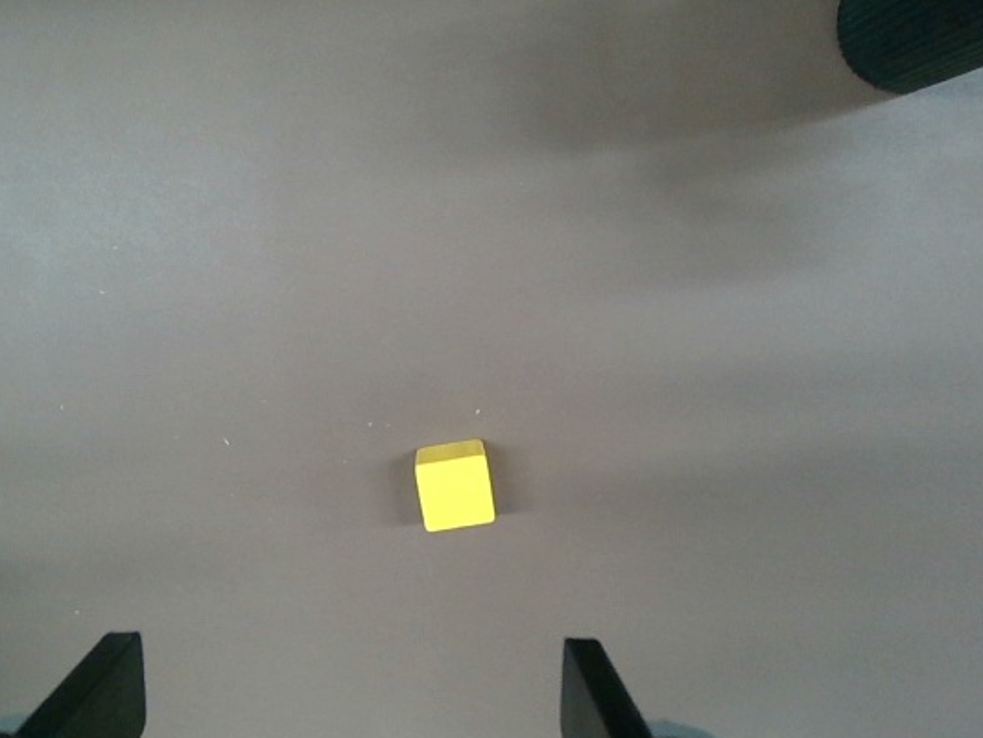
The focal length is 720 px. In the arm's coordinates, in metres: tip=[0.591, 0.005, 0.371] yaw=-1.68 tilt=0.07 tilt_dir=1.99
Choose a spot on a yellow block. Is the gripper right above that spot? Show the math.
Yellow block: at (454, 486)
Where the gripper would land: (416, 401)
Error right in the picture ≈ 0.027 m
Error up in the picture ≈ -0.050 m
Picture right, in the arm's axes = (cos(yaw), sin(yaw)) = (cos(-1.68), sin(-1.68)) = (-0.109, -0.994)
Picture up, in the arm's axes = (-sin(yaw), cos(yaw)) = (0.994, -0.109)
Move = error right × picture right + error up × picture up = 0.027 × (-0.109, -0.994) + (-0.050) × (0.994, -0.109) = (-0.053, -0.021) m
New position = tip + move = (0.591, 0.005) + (-0.053, -0.021) = (0.538, -0.016) m
Distance to move = √((-0.053)² + (-0.021)²) = 0.057 m
Lined up (within 0.02 m)? 0.057 ≥ 0.02, so no
